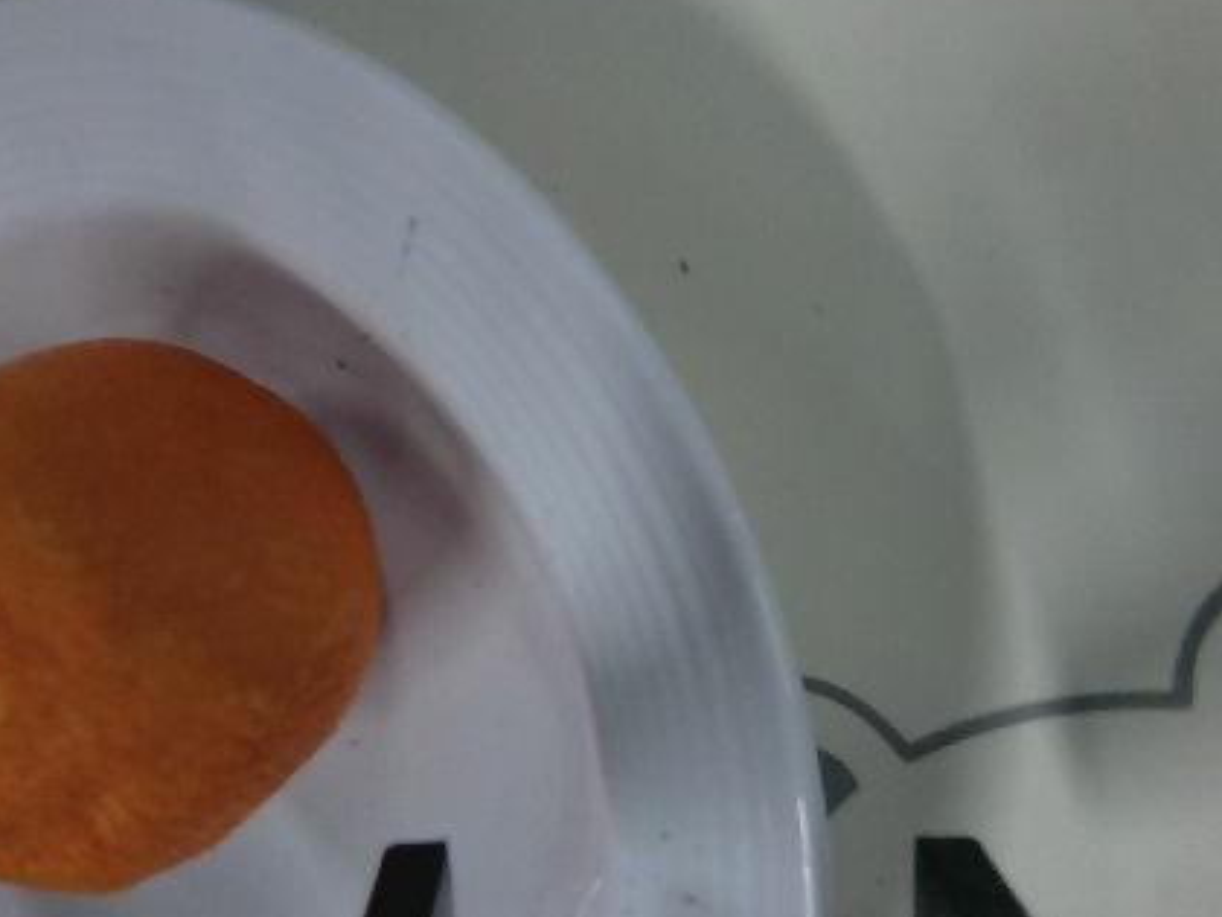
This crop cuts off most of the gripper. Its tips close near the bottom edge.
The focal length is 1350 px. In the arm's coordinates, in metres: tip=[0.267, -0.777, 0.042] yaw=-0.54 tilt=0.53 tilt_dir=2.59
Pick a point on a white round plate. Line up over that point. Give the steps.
White round plate: at (97, 161)
Spot straight below the gripper: (727, 867)
Error right in the picture ≈ -0.089 m
Error up in the picture ≈ 0.092 m
Picture right, in the arm's axes = (cos(yaw), sin(yaw)) = (cos(-0.54), sin(-0.54)) = (0.858, -0.514)
Picture up, in the arm's axes = (-sin(yaw), cos(yaw)) = (0.514, 0.858)
Move = error right × picture right + error up × picture up = -0.089 × (0.858, -0.514) + 0.092 × (0.514, 0.858) = (-0.029, 0.125) m
Goal = tip + move = (0.267, -0.777) + (-0.029, 0.125) = (0.238, -0.652) m
Distance to move = √((-0.029)² + 0.125²) = 0.128 m
Lined up before the move (within 0.02 m)? 0.128 ≥ 0.02, so no
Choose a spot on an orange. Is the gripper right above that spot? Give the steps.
Orange: at (97, 612)
Spot straight below the gripper: (727, 867)
Error right in the picture ≈ -0.067 m
Error up in the picture ≈ 0.034 m
Picture right, in the arm's axes = (cos(yaw), sin(yaw)) = (cos(-0.54), sin(-0.54)) = (0.858, -0.514)
Picture up, in the arm's axes = (-sin(yaw), cos(yaw)) = (0.514, 0.858)
Move = error right × picture right + error up × picture up = -0.067 × (0.858, -0.514) + 0.034 × (0.514, 0.858) = (-0.040, 0.064) m
Goal = tip + move = (0.267, -0.777) + (-0.040, 0.064) = (0.227, -0.713) m
Distance to move = √((-0.040)² + 0.064²) = 0.075 m
Lined up (within 0.02 m)? 0.075 ≥ 0.02, so no
